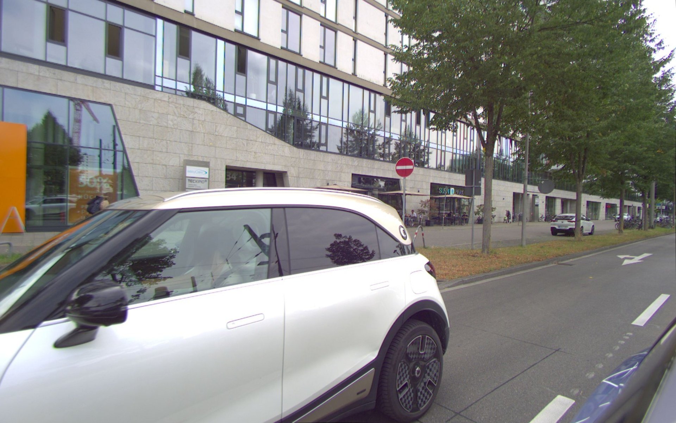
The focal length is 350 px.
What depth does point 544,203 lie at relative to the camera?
49.2 metres

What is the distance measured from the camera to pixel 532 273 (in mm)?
8810

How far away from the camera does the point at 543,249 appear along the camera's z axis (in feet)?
42.6

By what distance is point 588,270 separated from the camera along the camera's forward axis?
9.35 m

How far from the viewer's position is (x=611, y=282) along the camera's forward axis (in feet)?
25.1

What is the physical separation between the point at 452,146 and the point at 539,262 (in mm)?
25238

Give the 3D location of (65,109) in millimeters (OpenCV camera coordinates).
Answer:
(-11104, -3898, 14467)

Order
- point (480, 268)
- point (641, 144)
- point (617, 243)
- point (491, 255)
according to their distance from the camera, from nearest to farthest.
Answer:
1. point (480, 268)
2. point (491, 255)
3. point (617, 243)
4. point (641, 144)

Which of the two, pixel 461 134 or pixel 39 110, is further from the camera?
pixel 461 134

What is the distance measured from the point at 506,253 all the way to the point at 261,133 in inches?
566

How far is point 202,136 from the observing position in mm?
18210

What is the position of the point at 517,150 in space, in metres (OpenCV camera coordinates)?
(10.73, -3.18, 20.35)

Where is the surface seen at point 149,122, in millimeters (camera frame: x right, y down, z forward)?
(-8723, -3882, 16598)

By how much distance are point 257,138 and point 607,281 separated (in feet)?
56.3

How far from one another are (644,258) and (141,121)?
20925 millimetres

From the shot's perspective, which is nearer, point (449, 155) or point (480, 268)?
point (480, 268)

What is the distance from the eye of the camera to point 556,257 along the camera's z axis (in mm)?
11170

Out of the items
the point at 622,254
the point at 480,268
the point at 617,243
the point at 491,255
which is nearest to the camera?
the point at 480,268

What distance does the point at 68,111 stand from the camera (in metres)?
14.6

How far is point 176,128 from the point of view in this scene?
56.9 ft

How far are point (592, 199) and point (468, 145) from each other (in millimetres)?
44626

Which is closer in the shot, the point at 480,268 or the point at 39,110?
the point at 480,268

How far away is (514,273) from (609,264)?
405 centimetres
